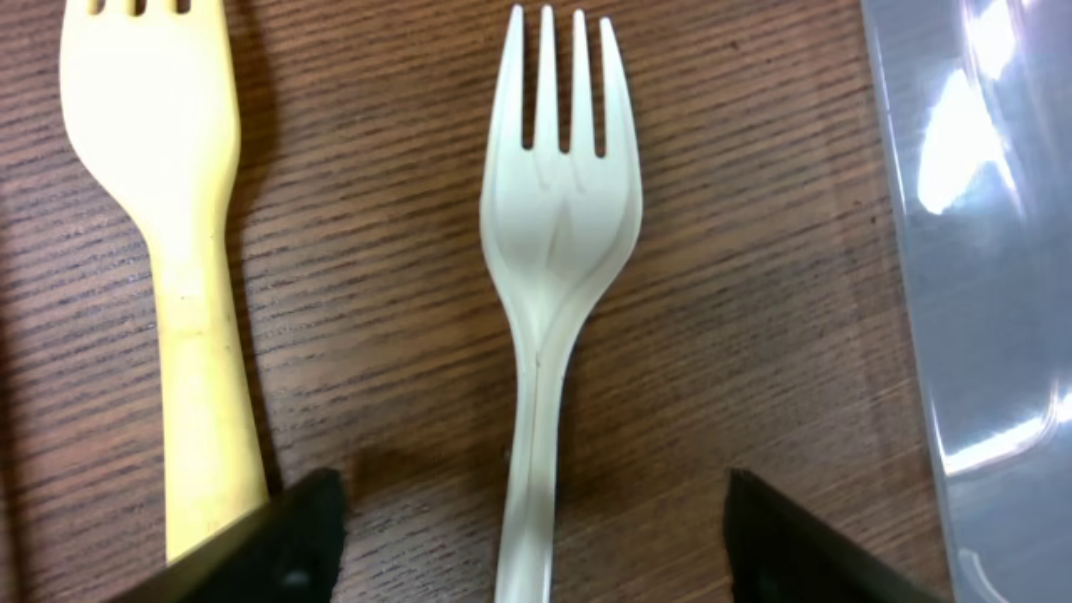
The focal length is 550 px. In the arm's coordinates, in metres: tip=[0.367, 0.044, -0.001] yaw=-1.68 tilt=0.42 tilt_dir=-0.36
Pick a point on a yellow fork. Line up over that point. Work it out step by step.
Yellow fork: pixel (146, 77)
Spot straight below the gripper: (528, 481)
Gap right in the picture ~ -0.062 m
Gap up in the picture ~ 0.070 m
Picture right, in the arm's axes = (cos(yaw), sin(yaw)) = (cos(-1.68), sin(-1.68)) = (-0.109, -0.994)
Picture up, in the arm's axes = (-sin(yaw), cos(yaw)) = (0.994, -0.109)
Move = gap right * picture right + gap up * picture up = -0.062 * (-0.109, -0.994) + 0.070 * (0.994, -0.109) = (0.076, 0.054) m
New position = tip + move = (0.367, 0.044) + (0.076, 0.054) = (0.443, 0.098) m
Distance to move = sqrt(0.076**2 + 0.054**2) = 0.093 m
Already lined up (within 0.02 m)? 0.093 >= 0.02, so no
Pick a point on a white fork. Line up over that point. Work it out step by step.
White fork: pixel (560, 200)
Spot straight below the gripper: (528, 481)
Gap right in the picture ~ 0.005 m
Gap up in the picture ~ 0.052 m
Picture right, in the arm's axes = (cos(yaw), sin(yaw)) = (cos(-1.68), sin(-1.68)) = (-0.109, -0.994)
Picture up, in the arm's axes = (-sin(yaw), cos(yaw)) = (0.994, -0.109)
Move = gap right * picture right + gap up * picture up = 0.005 * (-0.109, -0.994) + 0.052 * (0.994, -0.109) = (0.051, -0.011) m
New position = tip + move = (0.367, 0.044) + (0.051, -0.011) = (0.418, 0.033) m
Distance to move = sqrt(0.051**2 + (-0.011)**2) = 0.052 m
Already lined up (within 0.02 m)? 0.052 >= 0.02, so no
